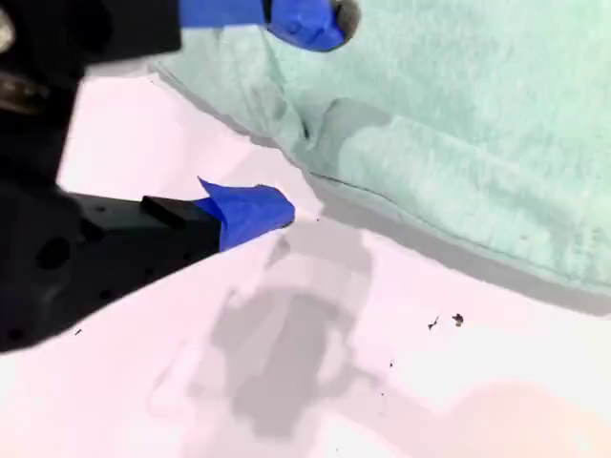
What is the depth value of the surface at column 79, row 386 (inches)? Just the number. 7.0
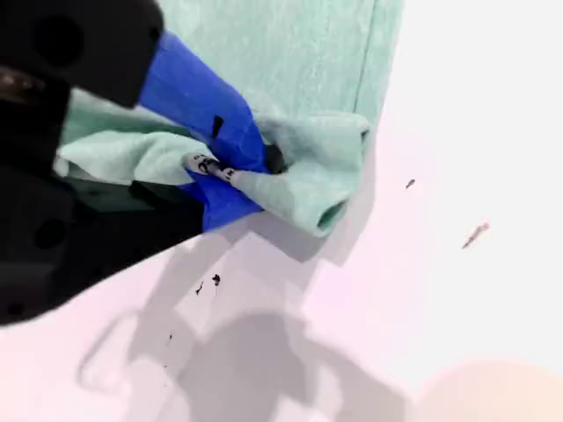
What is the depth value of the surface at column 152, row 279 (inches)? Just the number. 5.3
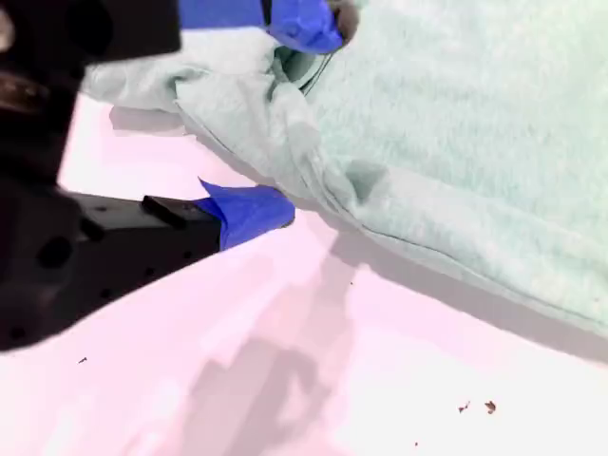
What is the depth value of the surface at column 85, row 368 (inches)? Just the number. 6.9
